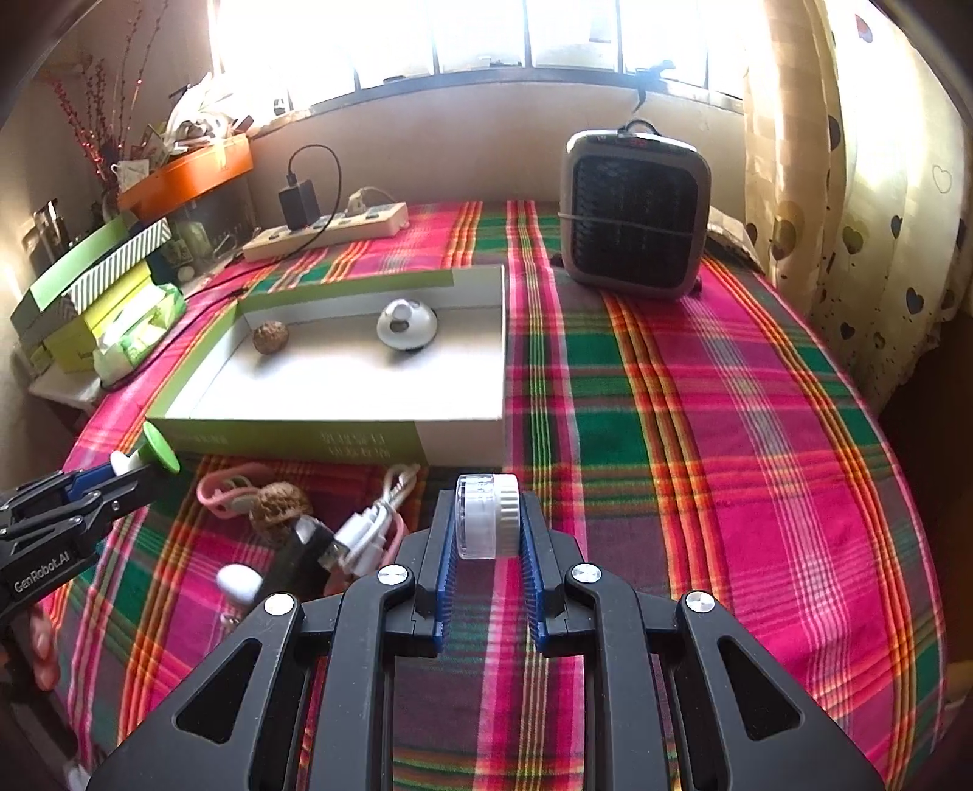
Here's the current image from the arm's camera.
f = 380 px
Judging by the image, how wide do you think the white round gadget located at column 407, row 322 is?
Approximately 0.041 m.
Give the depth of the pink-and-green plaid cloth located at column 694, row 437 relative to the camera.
It's about 0.183 m away.
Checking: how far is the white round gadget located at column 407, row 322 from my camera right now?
Its depth is about 0.242 m.
